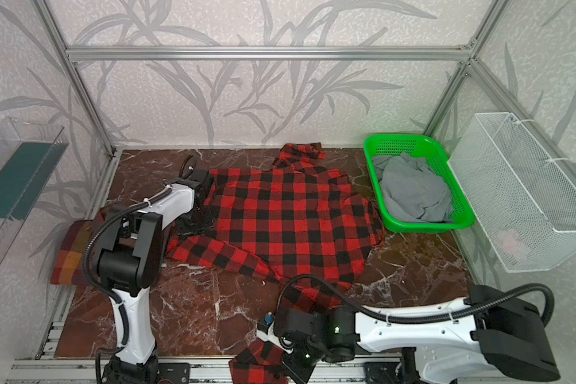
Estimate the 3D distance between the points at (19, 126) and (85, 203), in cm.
40.1
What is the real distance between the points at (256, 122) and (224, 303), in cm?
64.1
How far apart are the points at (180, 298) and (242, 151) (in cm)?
57.9
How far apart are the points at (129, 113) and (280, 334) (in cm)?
90.2
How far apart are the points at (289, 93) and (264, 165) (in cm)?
27.3
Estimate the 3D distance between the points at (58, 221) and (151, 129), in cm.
44.9
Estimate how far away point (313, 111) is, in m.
1.180
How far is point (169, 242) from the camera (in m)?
0.981
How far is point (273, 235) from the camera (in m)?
1.011
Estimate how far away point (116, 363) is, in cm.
65.0
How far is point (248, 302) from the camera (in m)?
0.879
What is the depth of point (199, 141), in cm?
127.2
